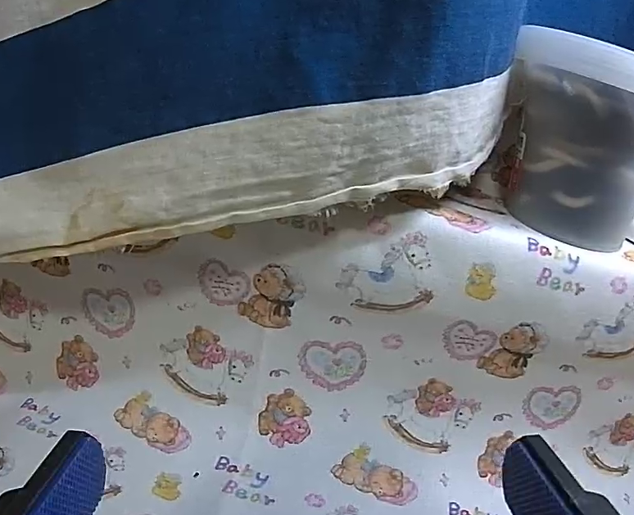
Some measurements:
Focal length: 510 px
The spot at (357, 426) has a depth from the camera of 27.2 cm.
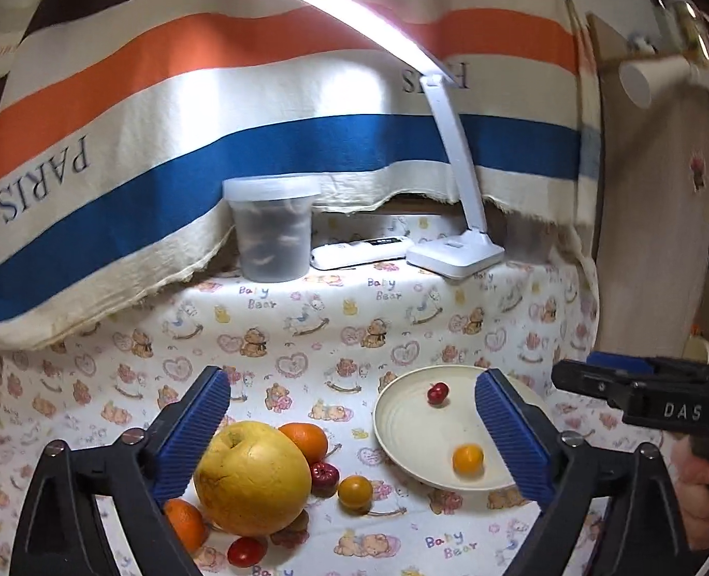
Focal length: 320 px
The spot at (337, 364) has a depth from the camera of 34.9 cm.
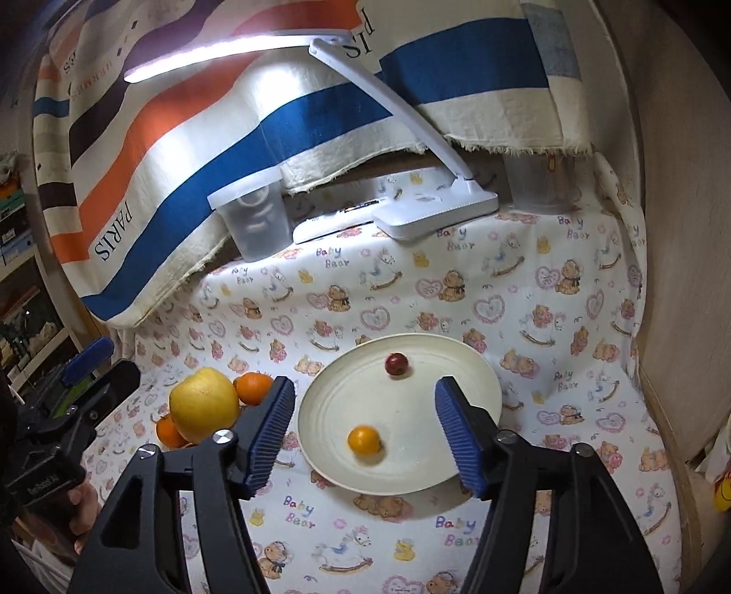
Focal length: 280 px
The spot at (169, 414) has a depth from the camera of 27.3 cm.
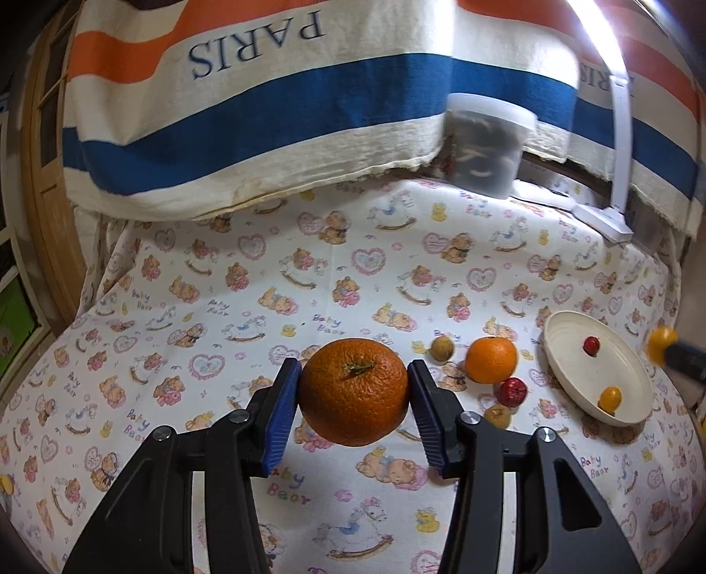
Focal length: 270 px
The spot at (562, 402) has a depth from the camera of 19.5 cm.
